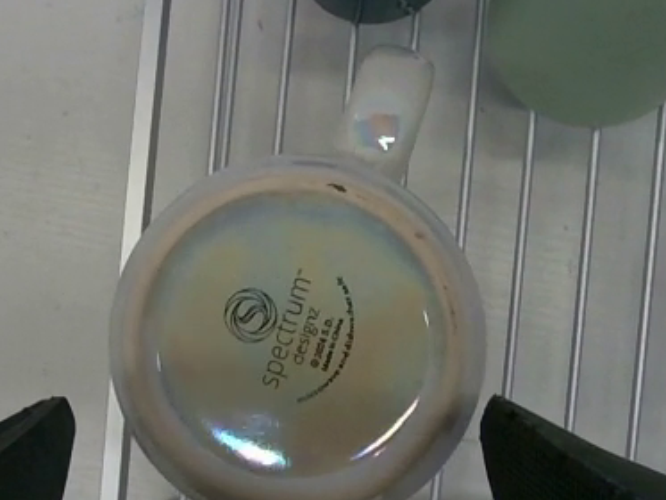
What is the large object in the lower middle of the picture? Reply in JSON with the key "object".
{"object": "upside-down mug"}

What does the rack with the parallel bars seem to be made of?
Metal wire

The surface at 186,241 or the surface at 618,463: which one is farther away from the camera?
The surface at 186,241.

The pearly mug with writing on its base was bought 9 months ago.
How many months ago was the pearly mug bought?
The pearly mug was bought 9 months ago.

does the camera sit more than 6 centimeters from the upturned whitish cup at pixel 297,347
Return a boolean.
True

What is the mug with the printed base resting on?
The mug is resting on a metal wire rack.

is the camera less than 20 centimeters away from the surface at 461,493
Return a boolean.
False

